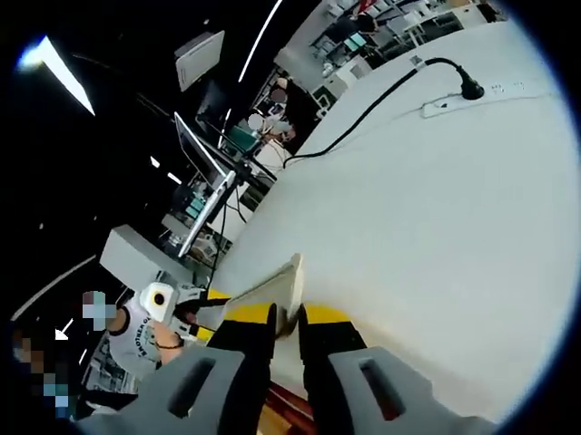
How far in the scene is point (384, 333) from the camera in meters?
0.102

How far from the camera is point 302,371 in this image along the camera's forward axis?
0.412 ft

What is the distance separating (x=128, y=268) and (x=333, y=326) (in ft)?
15.412

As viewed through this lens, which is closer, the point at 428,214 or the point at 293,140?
the point at 428,214

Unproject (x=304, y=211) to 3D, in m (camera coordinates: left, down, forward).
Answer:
(-0.028, -0.010, 0.319)

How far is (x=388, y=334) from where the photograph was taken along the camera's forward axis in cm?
9.9

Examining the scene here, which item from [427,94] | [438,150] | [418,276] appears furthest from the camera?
[427,94]

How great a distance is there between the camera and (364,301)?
5.25 inches

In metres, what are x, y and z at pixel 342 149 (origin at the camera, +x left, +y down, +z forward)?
(-0.109, -0.133, 0.350)

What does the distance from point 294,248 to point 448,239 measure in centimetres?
20.2

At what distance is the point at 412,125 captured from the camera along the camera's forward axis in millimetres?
208

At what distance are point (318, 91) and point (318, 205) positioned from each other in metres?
3.197

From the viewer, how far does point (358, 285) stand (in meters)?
0.149

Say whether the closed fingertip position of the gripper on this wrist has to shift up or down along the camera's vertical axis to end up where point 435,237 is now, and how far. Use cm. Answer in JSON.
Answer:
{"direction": "up", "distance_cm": 4.0}

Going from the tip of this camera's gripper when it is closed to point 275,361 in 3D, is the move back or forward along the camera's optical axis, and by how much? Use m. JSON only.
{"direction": "forward", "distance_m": 0.027}

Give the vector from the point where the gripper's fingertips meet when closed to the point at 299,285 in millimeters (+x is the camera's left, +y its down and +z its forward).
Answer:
(4, -10, -7)

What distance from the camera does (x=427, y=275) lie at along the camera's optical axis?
0.103m

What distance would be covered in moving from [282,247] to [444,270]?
0.235 metres

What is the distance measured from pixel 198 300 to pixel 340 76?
322.2cm

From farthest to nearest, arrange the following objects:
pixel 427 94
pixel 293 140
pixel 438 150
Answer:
pixel 293 140 > pixel 427 94 > pixel 438 150

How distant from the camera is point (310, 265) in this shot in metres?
0.217

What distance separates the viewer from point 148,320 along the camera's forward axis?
0.679ft

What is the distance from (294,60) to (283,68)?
37.3cm

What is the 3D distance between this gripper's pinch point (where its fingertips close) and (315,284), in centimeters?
6.8

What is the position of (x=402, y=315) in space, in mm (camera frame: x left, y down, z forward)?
(-78, 67, 100)

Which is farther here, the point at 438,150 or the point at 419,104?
the point at 419,104

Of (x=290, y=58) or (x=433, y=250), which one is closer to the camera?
(x=433, y=250)
